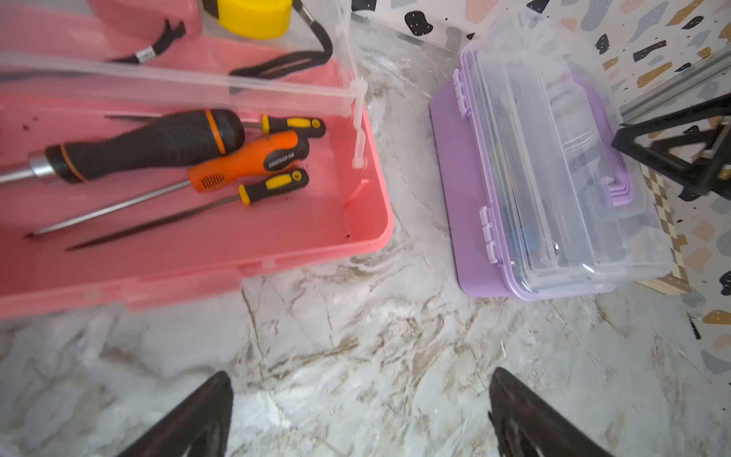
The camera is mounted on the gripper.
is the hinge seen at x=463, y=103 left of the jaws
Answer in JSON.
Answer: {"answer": false}
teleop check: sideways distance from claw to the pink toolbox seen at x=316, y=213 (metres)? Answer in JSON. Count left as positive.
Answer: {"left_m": 0.043}
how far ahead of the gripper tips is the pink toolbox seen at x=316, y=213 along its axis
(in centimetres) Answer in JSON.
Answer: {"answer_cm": 16.5}
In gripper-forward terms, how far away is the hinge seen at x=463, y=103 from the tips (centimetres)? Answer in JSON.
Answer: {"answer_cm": 24.8}
